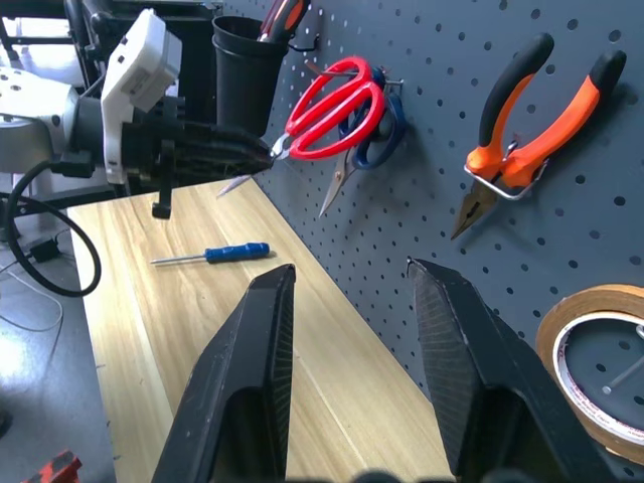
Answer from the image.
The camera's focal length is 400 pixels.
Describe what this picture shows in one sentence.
A robot gripper's view of a wooden work surface beside a dark pegboard with hanging tools and tape, while another robot arm reaches toward red-handled scissors.

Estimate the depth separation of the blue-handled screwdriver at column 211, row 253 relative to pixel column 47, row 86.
0.260 m

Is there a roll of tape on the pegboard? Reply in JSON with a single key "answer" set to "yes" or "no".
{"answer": "yes"}

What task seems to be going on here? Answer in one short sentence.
A robot arm seems to be hanging up or taking down scissors at a pegboard.

